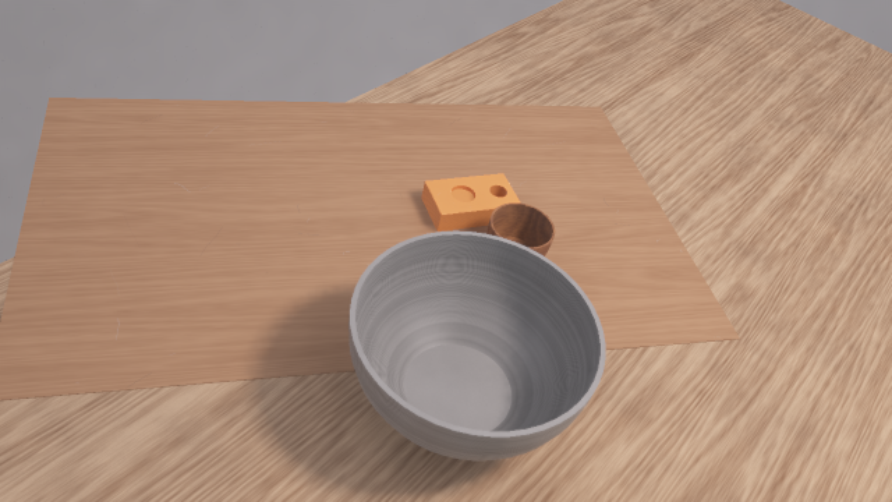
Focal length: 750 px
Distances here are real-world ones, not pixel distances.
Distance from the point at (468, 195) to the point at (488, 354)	0.145 m
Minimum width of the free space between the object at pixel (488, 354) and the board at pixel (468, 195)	0.080 m
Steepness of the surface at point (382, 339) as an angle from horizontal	48°
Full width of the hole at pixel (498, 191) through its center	0.014 m
